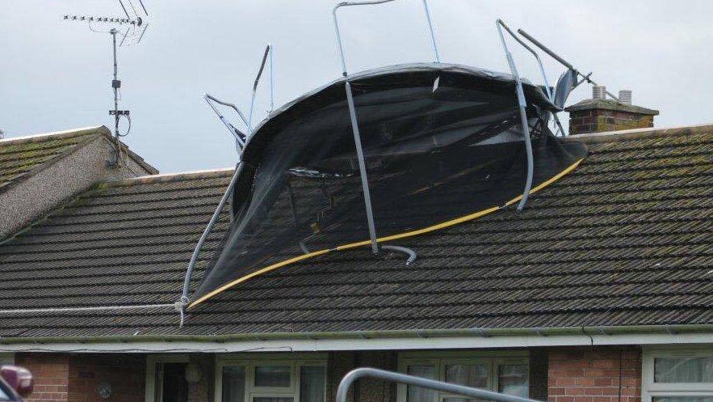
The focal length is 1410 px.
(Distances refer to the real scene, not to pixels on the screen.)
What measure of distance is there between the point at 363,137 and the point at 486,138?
143cm

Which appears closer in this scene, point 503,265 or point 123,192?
point 503,265

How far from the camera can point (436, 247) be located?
1551 centimetres

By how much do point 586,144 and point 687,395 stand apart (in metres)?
4.99

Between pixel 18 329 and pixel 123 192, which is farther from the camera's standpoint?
pixel 123 192

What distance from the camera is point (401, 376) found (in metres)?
7.75

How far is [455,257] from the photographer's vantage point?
15119 millimetres

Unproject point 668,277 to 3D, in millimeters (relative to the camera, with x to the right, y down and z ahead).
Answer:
(2910, 716, 13166)

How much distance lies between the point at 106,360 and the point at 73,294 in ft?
3.88

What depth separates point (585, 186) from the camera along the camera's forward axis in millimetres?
15801

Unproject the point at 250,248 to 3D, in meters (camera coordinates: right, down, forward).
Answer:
(-1.20, 0.54, 16.01)

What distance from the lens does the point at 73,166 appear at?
21.0m

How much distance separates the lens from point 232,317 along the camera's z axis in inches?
598

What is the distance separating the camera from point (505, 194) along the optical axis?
15953mm

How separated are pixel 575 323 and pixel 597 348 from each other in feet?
1.13

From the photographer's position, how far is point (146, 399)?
16.6 m

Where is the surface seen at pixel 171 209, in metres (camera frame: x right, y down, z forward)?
(-2.52, 0.12, 19.22)

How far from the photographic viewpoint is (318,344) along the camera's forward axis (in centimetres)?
1405

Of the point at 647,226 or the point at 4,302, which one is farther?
the point at 4,302

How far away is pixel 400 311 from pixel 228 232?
2.94 m

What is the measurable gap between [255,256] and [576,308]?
439 cm
